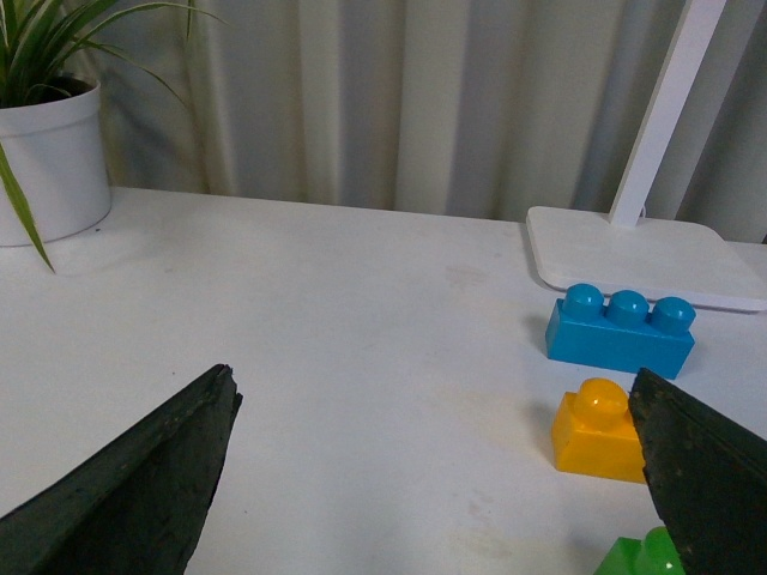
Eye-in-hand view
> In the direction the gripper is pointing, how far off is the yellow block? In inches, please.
4.6
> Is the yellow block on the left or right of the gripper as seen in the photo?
right
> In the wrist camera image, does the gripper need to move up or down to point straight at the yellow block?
down
